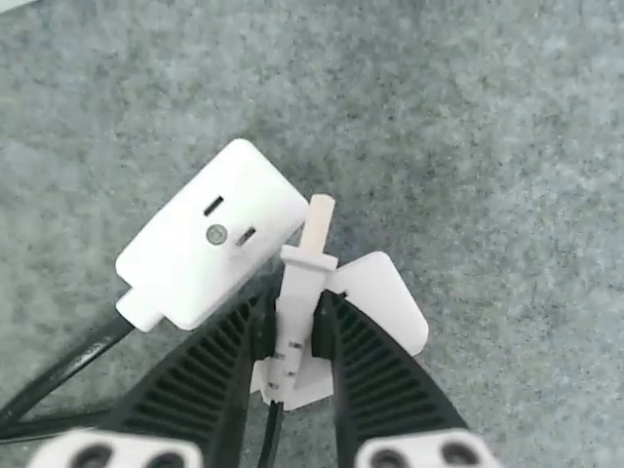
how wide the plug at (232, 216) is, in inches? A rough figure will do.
Approximately 1 in
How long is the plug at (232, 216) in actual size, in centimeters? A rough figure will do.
Approximately 6 cm
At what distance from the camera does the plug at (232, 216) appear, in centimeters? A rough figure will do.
Approximately 12 cm
